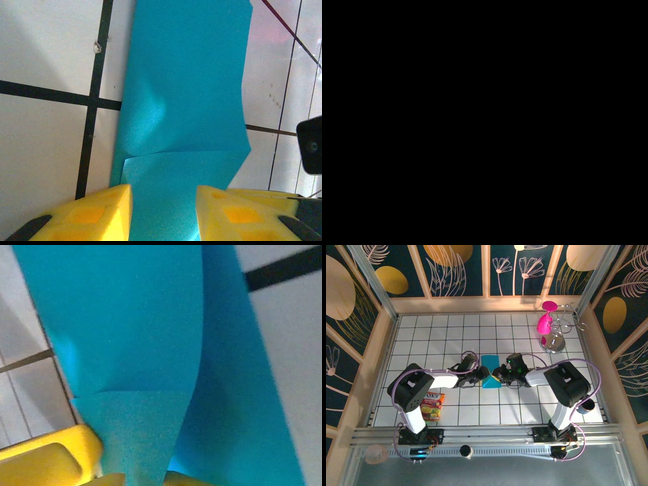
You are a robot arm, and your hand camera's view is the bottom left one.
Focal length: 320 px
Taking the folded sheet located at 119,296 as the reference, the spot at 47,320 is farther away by 4.5 centimeters.
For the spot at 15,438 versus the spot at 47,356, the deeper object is the spot at 15,438.
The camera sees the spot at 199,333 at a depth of 7.4 centimeters.
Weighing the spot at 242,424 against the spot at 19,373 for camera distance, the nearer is the spot at 242,424.
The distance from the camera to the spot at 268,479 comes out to 7.4 centimeters.
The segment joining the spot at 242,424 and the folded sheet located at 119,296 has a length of 4.8 centimeters.
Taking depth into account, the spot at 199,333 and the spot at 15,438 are 26.8 centimeters apart.
